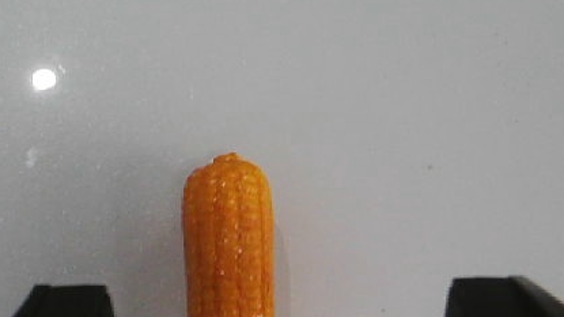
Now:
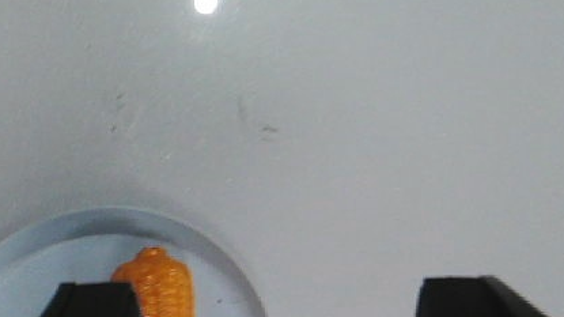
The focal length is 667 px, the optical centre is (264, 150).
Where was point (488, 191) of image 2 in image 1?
[65, 10]
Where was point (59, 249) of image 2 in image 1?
out of view
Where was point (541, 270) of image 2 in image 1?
[139, 65]
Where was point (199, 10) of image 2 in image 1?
out of view
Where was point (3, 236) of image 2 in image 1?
out of view
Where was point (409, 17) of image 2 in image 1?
out of view
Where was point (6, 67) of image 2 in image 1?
out of view
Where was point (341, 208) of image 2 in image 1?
out of view
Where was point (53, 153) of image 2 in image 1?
out of view
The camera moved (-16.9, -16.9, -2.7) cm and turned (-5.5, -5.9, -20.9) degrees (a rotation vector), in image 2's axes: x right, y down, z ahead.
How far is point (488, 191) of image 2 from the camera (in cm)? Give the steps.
In image 1: (65, 10)
Lens distortion: small
Without the rotation = (65, 10) rotated by (5.5, 5.9, 20.9) degrees = (206, -104)
Disparity in y = -104 - 191 = -295 px
Pixels from centre = -104 - 150 = -254 px
Depth = (focal length * move down - pixels from centre * move ahead) / disparity = (667 * (-16.9) - (-254) * (-2.7)) / (-295) = (-11272.3 - 685.8) / (-295) = -11958.1 / (-295) = 40.5 cm
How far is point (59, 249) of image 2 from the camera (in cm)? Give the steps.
In image 1: out of view, so can't triangulate
Depth ~ 36.9 cm
